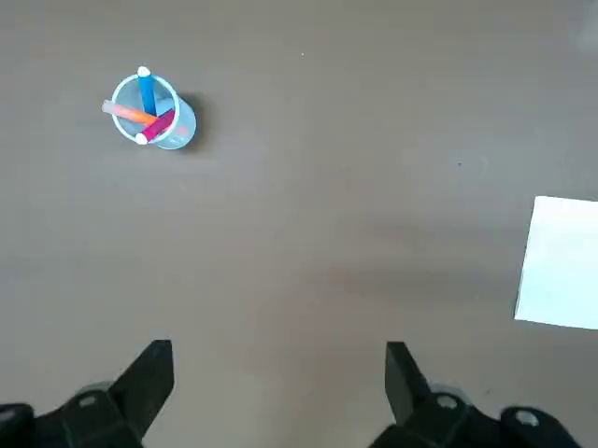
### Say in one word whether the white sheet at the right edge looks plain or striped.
Plain

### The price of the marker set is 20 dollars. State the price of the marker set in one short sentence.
The marker set costs 20 dollars.

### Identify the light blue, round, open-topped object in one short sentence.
It is a cup.

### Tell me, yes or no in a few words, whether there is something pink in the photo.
Yes, there is.

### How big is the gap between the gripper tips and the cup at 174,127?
41.1 cm

